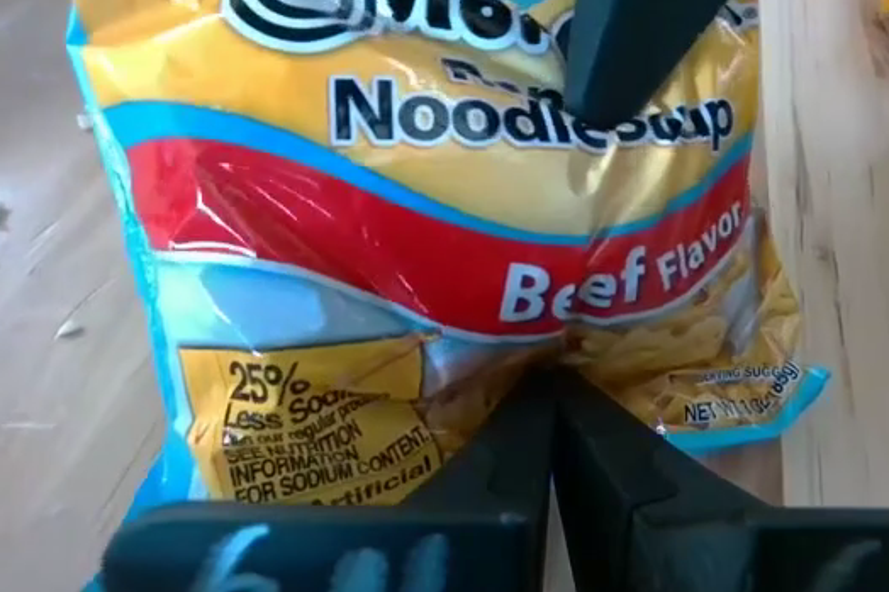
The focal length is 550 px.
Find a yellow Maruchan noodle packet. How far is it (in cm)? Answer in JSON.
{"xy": [404, 236], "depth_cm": 7.4}
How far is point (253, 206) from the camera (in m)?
0.069
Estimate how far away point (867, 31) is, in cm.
17.7
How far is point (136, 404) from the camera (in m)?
0.092
